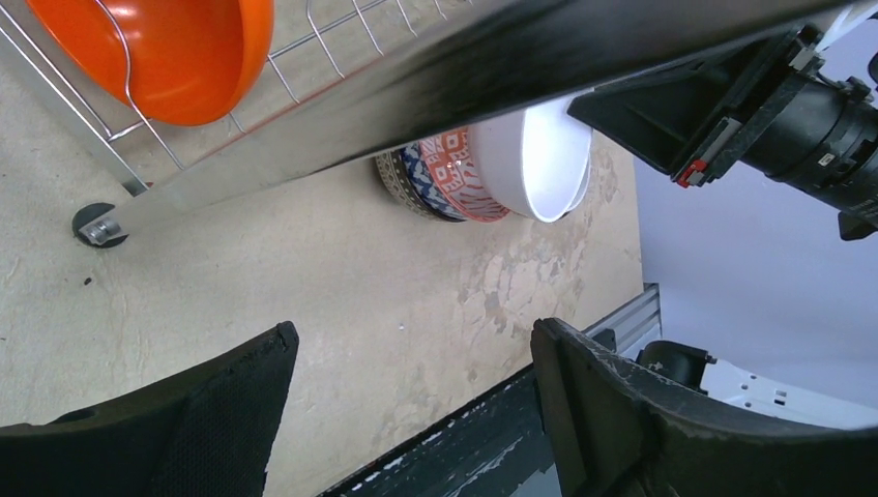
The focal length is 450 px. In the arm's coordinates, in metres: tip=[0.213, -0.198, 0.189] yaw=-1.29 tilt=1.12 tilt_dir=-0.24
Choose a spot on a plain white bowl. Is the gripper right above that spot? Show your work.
Plain white bowl: at (528, 144)
Going straight down, the gripper lands at: (221, 304)
Error right in the picture ~ 0.103 m
Error up in the picture ~ 0.091 m
Picture right, in the arm's axes = (cos(yaw), sin(yaw)) = (cos(-1.29), sin(-1.29)) = (0.277, -0.961)
Picture up, in the arm's axes = (-sin(yaw), cos(yaw)) = (0.961, 0.277)
Move = error right * picture right + error up * picture up = 0.103 * (0.277, -0.961) + 0.091 * (0.961, 0.277) = (0.116, -0.074) m
Goal = tip + move = (0.213, -0.198) + (0.116, -0.074) = (0.329, -0.272) m
Length of the move = sqrt(0.116**2 + (-0.074)**2) = 0.138 m
Lined up (within 0.02 m)? 0.138 >= 0.02, so no
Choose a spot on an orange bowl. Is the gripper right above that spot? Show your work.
Orange bowl: at (199, 40)
Going straight down, the gripper lands at: (221, 304)
Error right in the picture ~ -0.044 m
Error up in the picture ~ 0.118 m
Picture right, in the arm's axes = (cos(yaw), sin(yaw)) = (cos(-1.29), sin(-1.29)) = (0.277, -0.961)
Picture up, in the arm's axes = (-sin(yaw), cos(yaw)) = (0.961, 0.277)
Move = error right * picture right + error up * picture up = -0.044 * (0.277, -0.961) + 0.118 * (0.961, 0.277) = (0.101, 0.075) m
Goal = tip + move = (0.213, -0.198) + (0.101, 0.075) = (0.314, -0.123) m
Length of the move = sqrt(0.101**2 + 0.075**2) = 0.126 m
Lined up (within 0.02 m)? 0.126 >= 0.02, so no
